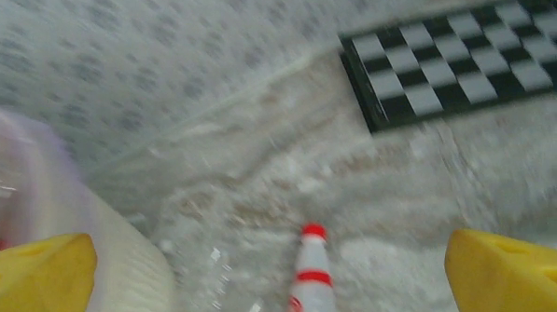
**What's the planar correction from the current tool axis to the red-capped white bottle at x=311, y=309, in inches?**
Right: 1.9 inches, down: 11.2 inches

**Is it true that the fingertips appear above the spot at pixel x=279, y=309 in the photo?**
Yes

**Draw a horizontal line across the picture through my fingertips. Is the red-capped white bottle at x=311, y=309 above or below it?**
Below

